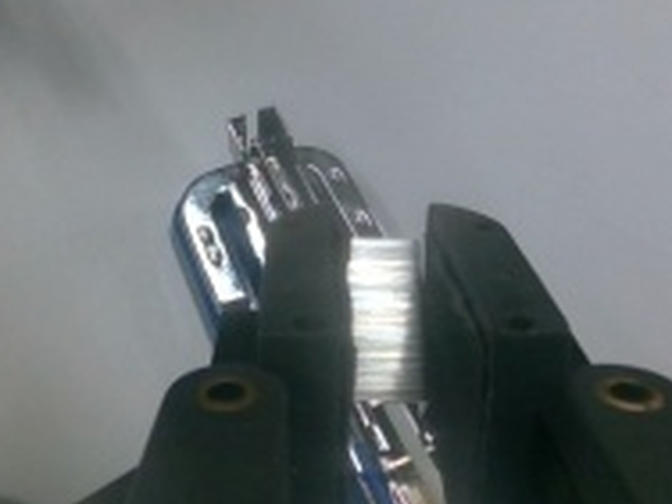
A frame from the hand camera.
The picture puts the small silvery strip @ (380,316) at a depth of 9.4 cm.
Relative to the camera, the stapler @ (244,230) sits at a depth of 21.9 cm.
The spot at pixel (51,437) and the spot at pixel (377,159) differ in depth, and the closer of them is the spot at pixel (51,437).
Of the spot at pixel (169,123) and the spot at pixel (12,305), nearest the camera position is the spot at pixel (12,305).
